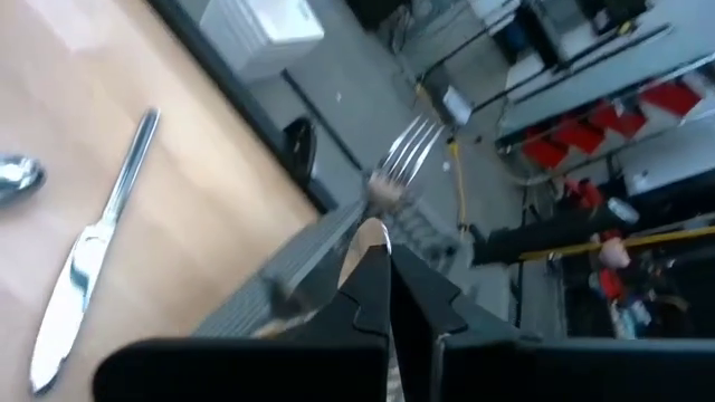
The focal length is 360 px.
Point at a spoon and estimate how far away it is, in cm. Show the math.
Location: (20, 168)
Endpoints: (22, 155), (22, 199)
Size in pixels = 199 − 155 = 44 px
Real size ≈ 2.7 cm
Depth = focal length × real size ÷ size in pixels = 360 × 2.7 ÷ 44 = 22.1 cm
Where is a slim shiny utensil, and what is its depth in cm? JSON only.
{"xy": [73, 290], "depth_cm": 23.6}
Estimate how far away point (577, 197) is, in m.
2.027
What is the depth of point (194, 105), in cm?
36.0
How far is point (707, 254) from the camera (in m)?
2.912
